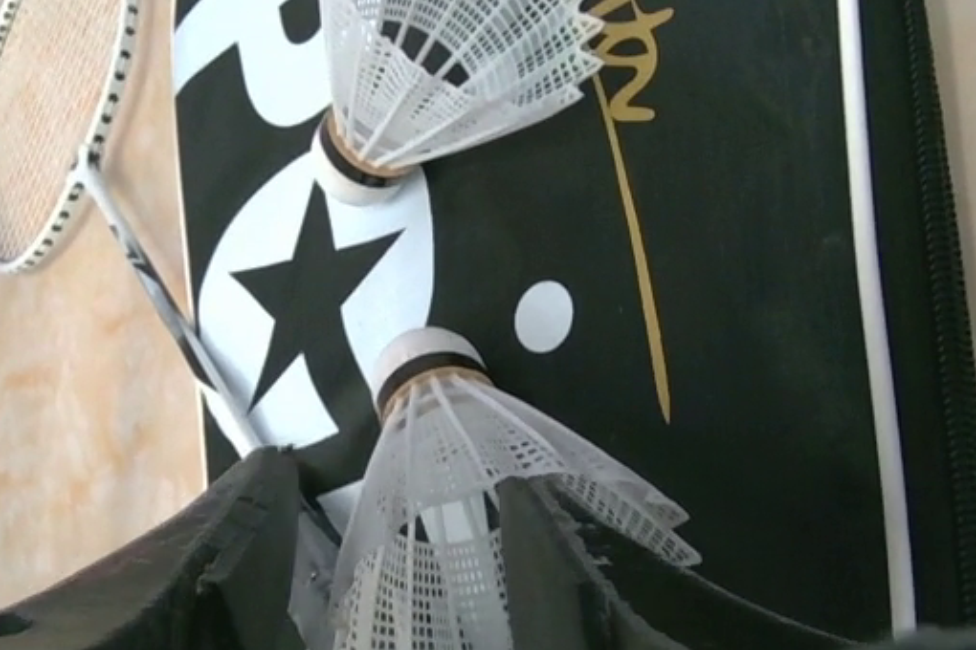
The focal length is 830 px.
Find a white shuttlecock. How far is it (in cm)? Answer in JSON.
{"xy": [458, 27], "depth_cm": 17.5}
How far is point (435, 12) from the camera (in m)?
0.173
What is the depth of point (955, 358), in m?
0.129
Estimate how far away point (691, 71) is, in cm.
16.2
